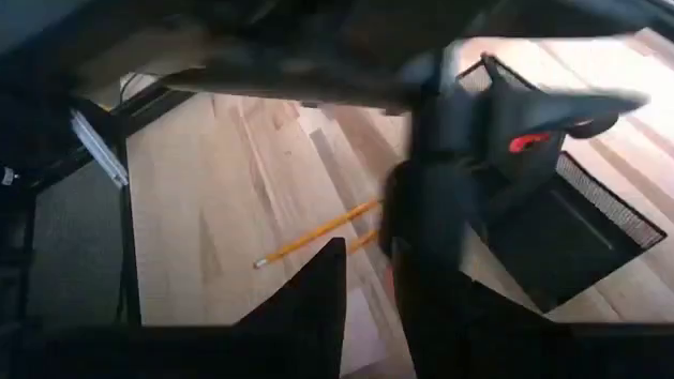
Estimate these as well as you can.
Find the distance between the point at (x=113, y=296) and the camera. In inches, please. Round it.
20 in.
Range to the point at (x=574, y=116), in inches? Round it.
5 in.
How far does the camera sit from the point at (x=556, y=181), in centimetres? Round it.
35 cm.
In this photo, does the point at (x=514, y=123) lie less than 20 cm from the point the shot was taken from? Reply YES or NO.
YES.
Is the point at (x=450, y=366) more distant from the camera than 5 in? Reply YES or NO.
NO.
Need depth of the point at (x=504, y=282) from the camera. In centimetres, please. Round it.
34 cm.
